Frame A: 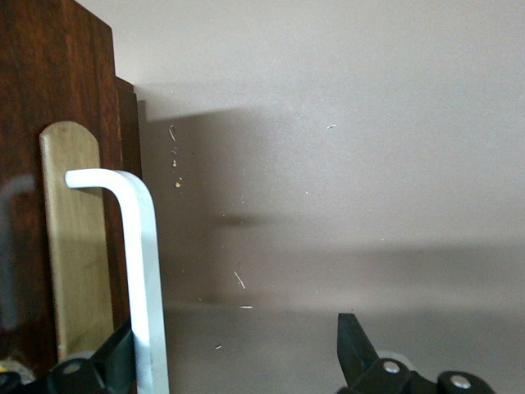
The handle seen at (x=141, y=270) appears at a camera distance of 12.7cm.
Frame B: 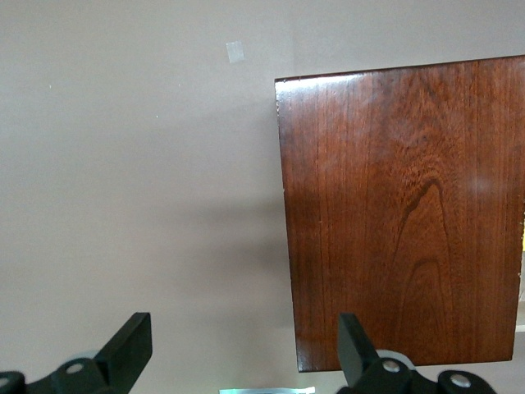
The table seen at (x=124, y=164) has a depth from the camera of 54.6cm.
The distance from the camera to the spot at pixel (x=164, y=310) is 60.9cm.
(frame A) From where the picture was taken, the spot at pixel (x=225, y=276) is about 27.8cm away.
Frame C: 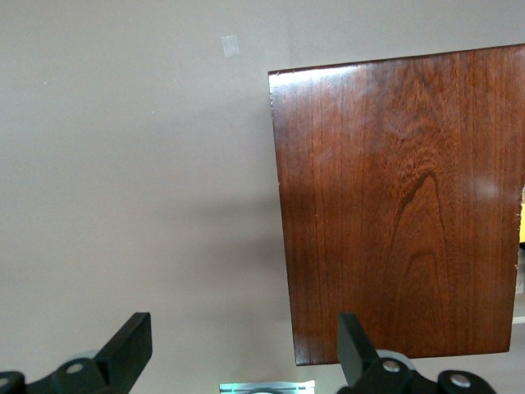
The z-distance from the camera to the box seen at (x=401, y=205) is 33.5cm.
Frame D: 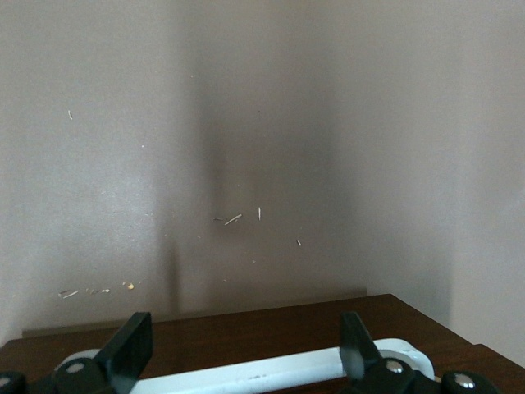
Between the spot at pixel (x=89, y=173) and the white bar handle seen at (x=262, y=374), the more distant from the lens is the spot at pixel (x=89, y=173).
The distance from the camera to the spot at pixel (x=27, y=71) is 23.0cm.
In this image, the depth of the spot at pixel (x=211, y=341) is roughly 23.5cm.
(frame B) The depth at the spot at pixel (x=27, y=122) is 53.4cm.
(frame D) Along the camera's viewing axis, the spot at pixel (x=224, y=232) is 27.8cm out.
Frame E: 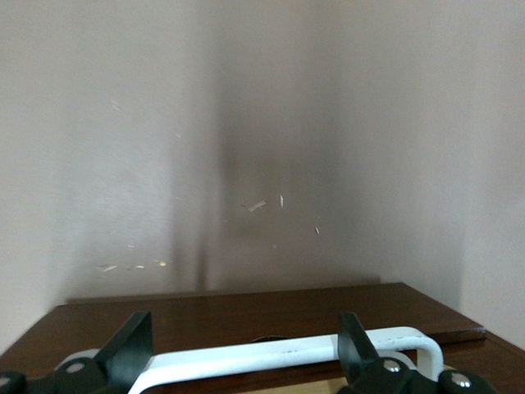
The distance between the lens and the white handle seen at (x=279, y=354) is 15.8cm.
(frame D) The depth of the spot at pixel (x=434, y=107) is 32.0cm.
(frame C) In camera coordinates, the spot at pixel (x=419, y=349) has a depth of 37.6cm.
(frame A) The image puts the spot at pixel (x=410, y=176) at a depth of 23.6cm.
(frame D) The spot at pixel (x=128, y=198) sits 25.6cm from the camera.
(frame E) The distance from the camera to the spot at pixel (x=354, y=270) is 33.2cm.
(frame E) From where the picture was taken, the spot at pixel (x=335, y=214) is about 32.2cm away.
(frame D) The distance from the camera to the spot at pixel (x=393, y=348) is 18.9cm.
